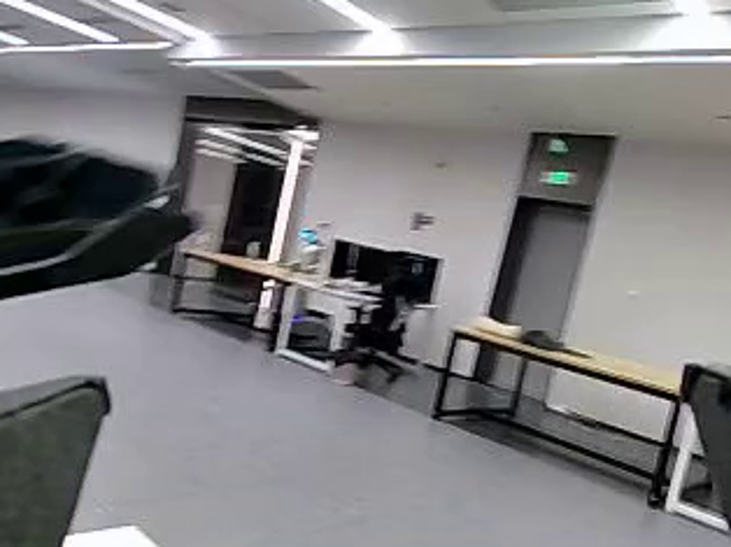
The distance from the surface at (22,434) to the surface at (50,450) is 7 mm.
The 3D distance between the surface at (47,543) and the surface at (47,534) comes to 1 mm.
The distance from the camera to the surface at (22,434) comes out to 80 mm.
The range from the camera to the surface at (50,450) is 86 mm.
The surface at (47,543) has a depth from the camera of 85 mm.
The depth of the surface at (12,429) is 78 mm.
